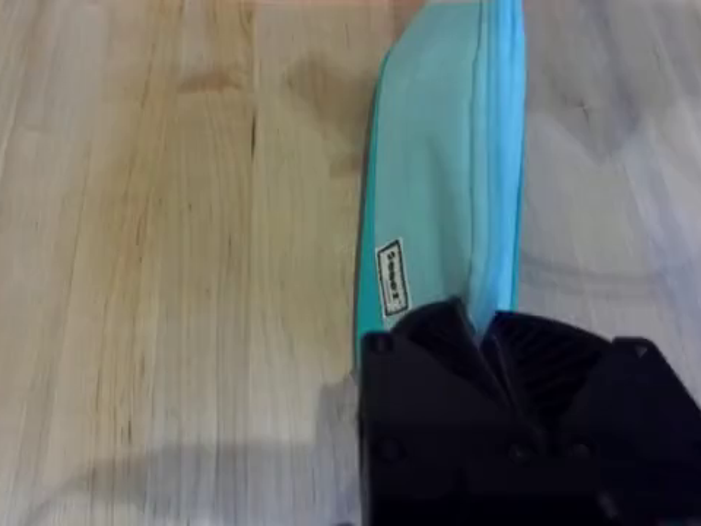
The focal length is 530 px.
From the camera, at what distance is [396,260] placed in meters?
0.23

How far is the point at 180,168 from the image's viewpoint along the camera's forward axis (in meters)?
0.30

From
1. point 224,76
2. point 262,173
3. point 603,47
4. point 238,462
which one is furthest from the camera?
point 603,47

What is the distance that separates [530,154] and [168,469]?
26.4cm

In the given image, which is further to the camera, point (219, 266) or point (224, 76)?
point (224, 76)

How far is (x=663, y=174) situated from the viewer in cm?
32.4

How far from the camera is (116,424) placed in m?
0.25

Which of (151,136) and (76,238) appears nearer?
(76,238)

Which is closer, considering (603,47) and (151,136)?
(151,136)

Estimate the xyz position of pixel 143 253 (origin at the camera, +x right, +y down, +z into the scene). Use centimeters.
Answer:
(-11.1, -0.5, 28.5)

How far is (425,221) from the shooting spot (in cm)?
21.5

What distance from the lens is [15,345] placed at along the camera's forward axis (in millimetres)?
263

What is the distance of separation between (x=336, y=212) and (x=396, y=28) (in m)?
0.14

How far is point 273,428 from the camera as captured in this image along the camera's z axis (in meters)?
0.26

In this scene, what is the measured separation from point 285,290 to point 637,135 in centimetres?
23.9

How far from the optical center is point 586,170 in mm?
322

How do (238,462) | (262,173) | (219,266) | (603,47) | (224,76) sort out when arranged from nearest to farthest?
(238,462), (219,266), (262,173), (224,76), (603,47)

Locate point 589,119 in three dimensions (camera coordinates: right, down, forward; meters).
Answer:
(0.150, -0.090, 0.336)

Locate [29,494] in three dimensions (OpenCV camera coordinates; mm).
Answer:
(-145, 104, 239)

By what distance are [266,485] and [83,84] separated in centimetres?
25.5

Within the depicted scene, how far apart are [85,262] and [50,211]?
3.8 centimetres

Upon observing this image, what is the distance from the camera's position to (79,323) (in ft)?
0.88

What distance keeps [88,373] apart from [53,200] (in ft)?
0.33
